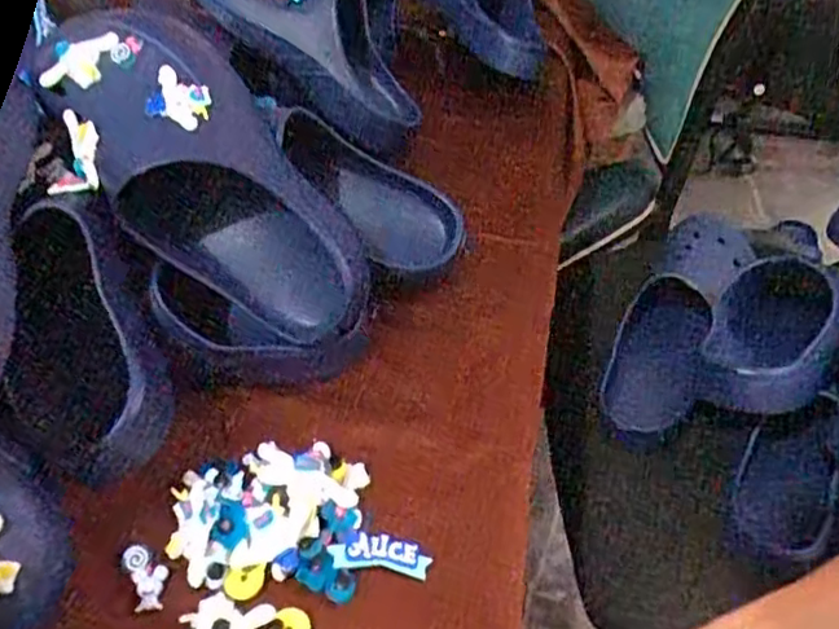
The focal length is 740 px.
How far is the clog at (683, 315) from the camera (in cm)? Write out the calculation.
Edges: (721, 216), (626, 441)
Real size ≈ 25.8 cm
Size in pixels = sqrt((721 - 626)^2 + (441 - 216)^2) = 244 px
Depth = focal length * real size / size in pixels = 740 * 25.8 / 244 = 78.2 cm
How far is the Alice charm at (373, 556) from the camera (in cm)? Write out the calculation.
Edges: (326, 546), (433, 561)
Real size ≈ 6.7 cm
Size in pixels = sqrt((433 - 326)^2 + (561 - 546)^2) = 108 px
Depth = focal length * real size / size in pixels = 740 * 6.7 / 108 = 45.9 cm
